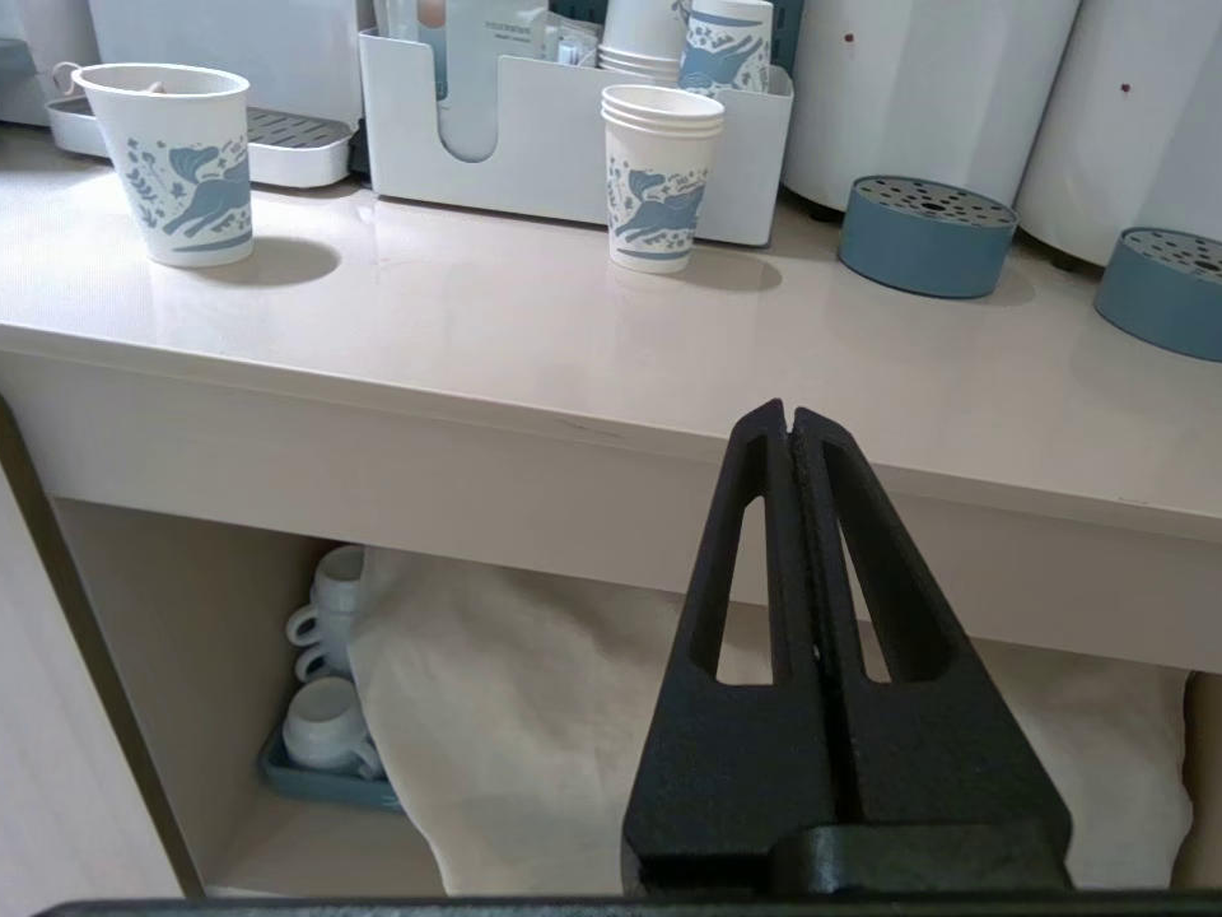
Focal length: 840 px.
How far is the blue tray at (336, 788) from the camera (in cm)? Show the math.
Physical size ≈ 11.5 cm
Edges: (261, 751), (382, 811)
Size in the image = √((382 − 261)² + (811 − 751)²) = 135 px
Depth = focal length × physical size ÷ size in the image = 840 × 11.5 ÷ 135 = 71.6 cm
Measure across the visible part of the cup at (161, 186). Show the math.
Physical size ≈ 10.5 cm
Edges: (160, 64), (163, 263)
Size in the image = √((163 − 160)² + (263 − 64)²) = 199 px
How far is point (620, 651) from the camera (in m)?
0.679
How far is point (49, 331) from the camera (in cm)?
37.3
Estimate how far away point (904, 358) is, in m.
0.474
